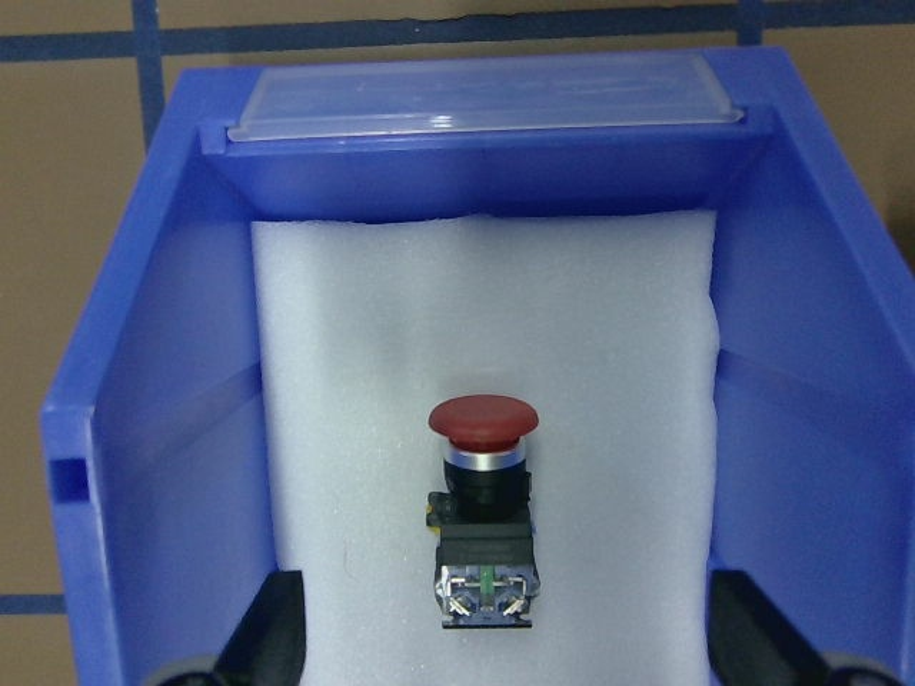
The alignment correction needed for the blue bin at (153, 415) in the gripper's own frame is 3.7 in to the left and 1.5 in up.
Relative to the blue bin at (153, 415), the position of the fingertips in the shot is lower.
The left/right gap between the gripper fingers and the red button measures 0.3 in to the left.
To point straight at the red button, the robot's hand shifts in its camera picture up.
